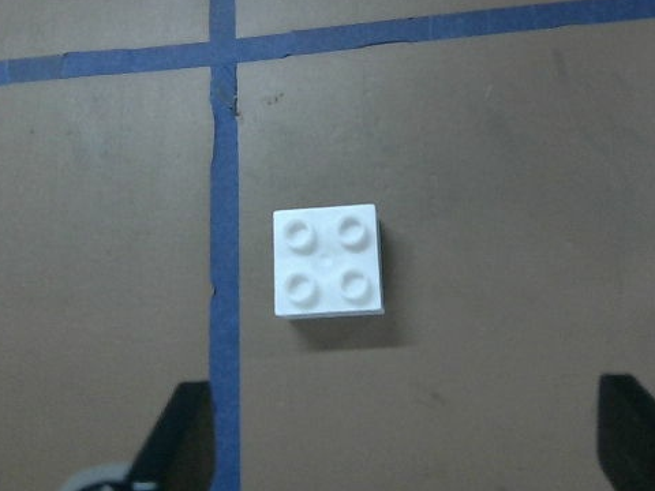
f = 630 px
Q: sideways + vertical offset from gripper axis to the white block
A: The alignment correction needed for the white block in the gripper's frame is 2 centimetres left and 3 centimetres up.
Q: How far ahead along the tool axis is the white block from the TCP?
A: The approach-axis offset between the TCP and the white block is 3 centimetres.
